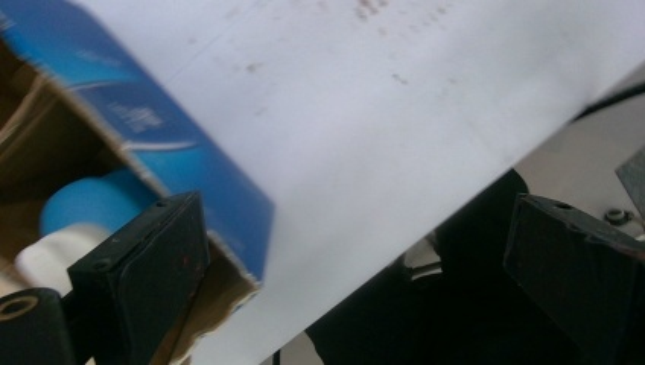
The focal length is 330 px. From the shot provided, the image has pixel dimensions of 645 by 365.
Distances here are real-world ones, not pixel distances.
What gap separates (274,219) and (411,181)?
0.16 metres

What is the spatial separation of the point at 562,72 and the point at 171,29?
0.42 metres

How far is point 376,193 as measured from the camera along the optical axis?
373 millimetres

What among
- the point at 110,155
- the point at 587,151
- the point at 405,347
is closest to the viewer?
the point at 110,155

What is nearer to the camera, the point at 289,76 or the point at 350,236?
the point at 289,76

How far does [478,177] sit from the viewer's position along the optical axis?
38.8cm

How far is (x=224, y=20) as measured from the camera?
31.0 cm

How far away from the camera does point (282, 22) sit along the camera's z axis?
0.32m

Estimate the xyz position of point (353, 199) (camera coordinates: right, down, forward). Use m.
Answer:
(0.034, 0.019, 0.370)

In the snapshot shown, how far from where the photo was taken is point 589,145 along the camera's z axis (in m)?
1.06

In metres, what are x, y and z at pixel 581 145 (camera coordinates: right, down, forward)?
(0.839, -0.123, 1.060)

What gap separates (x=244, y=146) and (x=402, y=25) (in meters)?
0.20

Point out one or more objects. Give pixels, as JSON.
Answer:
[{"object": "box wall", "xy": [175, 143]}, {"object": "bottle", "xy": [84, 209]}]

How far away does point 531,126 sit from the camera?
0.39 metres

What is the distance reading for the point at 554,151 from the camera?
3.443 feet

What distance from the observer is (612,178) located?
1113mm

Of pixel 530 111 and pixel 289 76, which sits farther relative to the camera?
pixel 530 111

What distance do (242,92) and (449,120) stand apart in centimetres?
22.5
